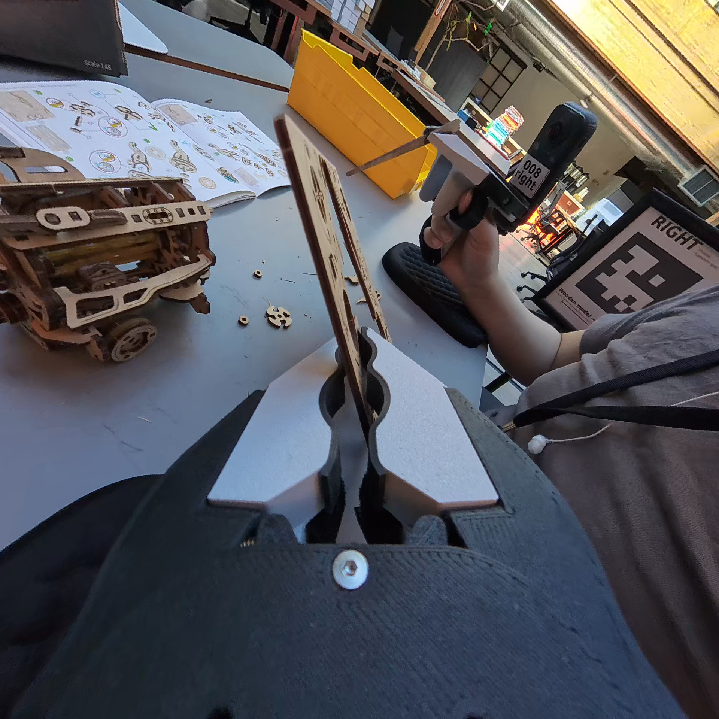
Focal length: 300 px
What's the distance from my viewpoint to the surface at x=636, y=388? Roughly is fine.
around 11 in
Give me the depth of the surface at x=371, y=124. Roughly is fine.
around 21 in
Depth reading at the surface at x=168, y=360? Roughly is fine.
around 7 in
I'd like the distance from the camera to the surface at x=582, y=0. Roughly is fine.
around 181 in
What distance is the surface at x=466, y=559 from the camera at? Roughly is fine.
around 2 in
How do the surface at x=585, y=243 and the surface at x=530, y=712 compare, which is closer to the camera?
the surface at x=530, y=712
